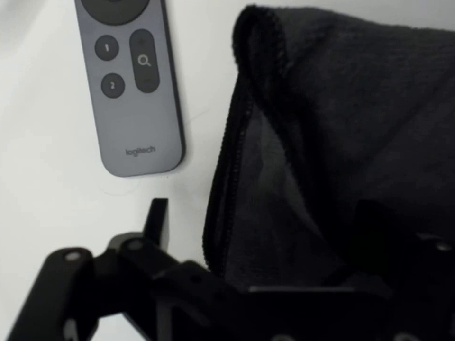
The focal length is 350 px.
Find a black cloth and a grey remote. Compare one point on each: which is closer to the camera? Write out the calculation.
Black cloth: at (361, 124), depth ≈ 15.9 cm
Grey remote: at (123, 25), depth ≈ 18.7 cm
Compare the depths: 15.9 < 18.7
Closer to the camera: black cloth
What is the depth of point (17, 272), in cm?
21.9
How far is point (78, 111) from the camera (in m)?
0.201
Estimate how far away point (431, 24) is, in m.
0.175
